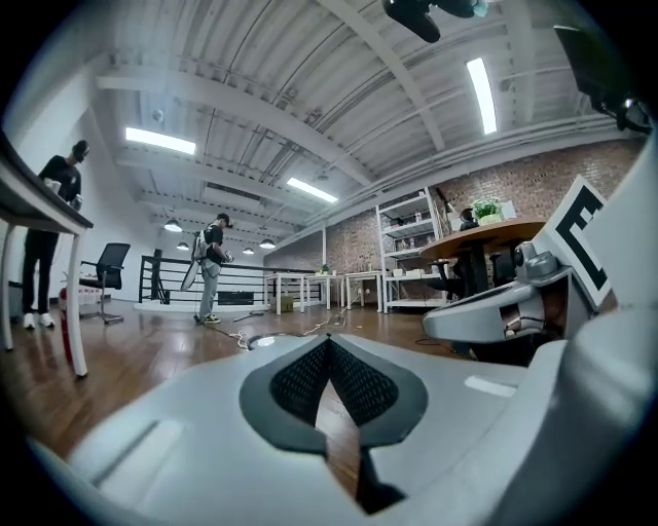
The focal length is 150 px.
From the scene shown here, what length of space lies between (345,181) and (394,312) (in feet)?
9.95

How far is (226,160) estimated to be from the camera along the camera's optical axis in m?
2.50

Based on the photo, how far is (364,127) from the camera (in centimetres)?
206.1

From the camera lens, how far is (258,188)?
10.784 feet

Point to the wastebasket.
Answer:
(262, 341)

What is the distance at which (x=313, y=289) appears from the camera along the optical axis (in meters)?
4.56

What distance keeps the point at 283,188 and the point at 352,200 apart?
5.904 feet

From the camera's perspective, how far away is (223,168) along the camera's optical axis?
271.3 centimetres

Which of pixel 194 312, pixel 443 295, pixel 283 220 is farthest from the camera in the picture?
pixel 283 220

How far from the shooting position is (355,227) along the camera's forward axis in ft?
12.96

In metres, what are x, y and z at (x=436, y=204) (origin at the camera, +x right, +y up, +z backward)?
(2.034, 1.005, -2.469)

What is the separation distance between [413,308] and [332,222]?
323.0 cm

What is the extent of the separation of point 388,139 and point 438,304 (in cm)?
282.5

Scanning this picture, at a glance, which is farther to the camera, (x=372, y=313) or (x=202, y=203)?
(x=202, y=203)

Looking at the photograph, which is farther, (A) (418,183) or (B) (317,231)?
(B) (317,231)

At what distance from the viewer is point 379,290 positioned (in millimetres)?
2666

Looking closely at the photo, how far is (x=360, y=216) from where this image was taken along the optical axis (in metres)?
3.88

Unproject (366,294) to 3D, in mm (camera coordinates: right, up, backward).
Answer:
(896, -842, -3486)
